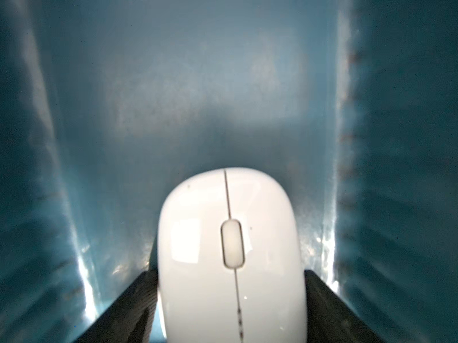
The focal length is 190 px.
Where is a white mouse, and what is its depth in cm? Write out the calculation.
Pixel: (231, 281)
Edges: (158, 259), (300, 254)
Size in pixels = √((300 - 158)² + (259 - 254)²) = 142 px
Real size ≈ 5.5 cm
Distance from the camera = focal length × real size / size in pixels = 190 × 5.5 / 142 = 7.4 cm
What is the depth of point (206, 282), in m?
0.071
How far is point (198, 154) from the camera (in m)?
0.085
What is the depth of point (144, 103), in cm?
8.0
